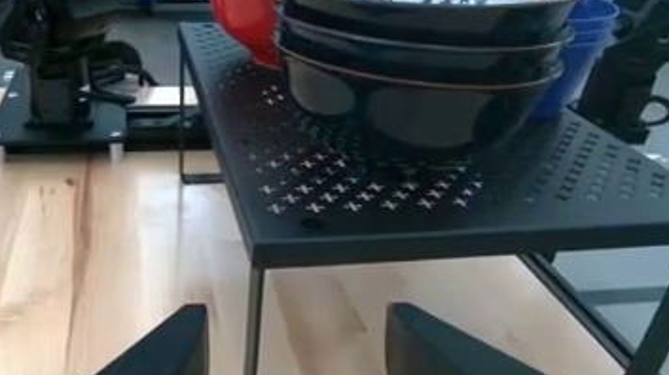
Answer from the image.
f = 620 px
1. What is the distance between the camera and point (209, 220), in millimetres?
It's about 487 millimetres away.
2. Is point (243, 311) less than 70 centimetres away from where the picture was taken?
yes
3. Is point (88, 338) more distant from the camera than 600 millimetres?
no
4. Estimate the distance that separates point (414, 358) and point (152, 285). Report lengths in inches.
approx 13.4 inches
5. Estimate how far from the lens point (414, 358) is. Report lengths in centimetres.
About 9.2 centimetres from the camera.
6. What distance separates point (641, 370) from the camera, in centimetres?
Roughly 34.0 centimetres.
